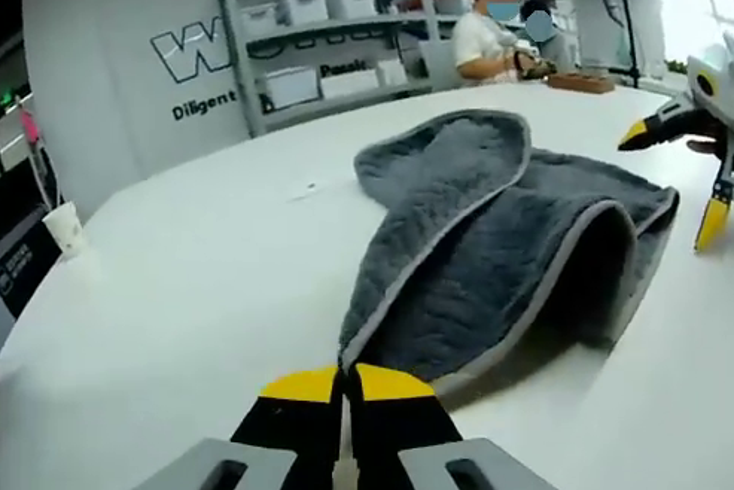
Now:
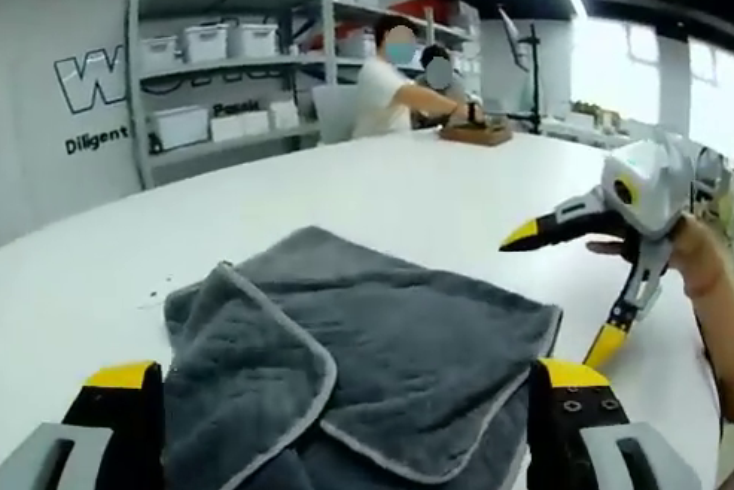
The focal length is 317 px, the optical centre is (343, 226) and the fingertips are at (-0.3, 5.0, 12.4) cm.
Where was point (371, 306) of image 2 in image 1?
[531, 174]
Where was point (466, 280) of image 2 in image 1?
[601, 164]
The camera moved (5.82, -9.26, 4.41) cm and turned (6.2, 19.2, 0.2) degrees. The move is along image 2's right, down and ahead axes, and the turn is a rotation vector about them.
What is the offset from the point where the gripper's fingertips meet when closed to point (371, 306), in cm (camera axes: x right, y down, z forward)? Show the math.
Match in image 1: (531, 174)
Lens distortion: too large to triangulate
Estimated depth ~ 29.1 cm
Right of the camera ~ 2.6 cm
Down from the camera ~ 7.5 cm
Offset = (right, down, depth) - fingertips = (2.6, 7.5, 29.1) - (-0.3, 5.0, 12.4) = (2.9, 2.5, 16.7) cm
Between the fingers? no
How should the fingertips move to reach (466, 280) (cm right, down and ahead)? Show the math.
Match in image 1: (601, 164)
Lens distortion: too large to triangulate
Estimated depth ~ 31.1 cm
Right of the camera ~ 12.9 cm
Down from the camera ~ 5.7 cm
Offset = (right, down, depth) - fingertips = (12.9, 5.7, 31.1) - (-0.3, 5.0, 12.4) = (13.2, 0.7, 18.7) cm
Between the fingers? no
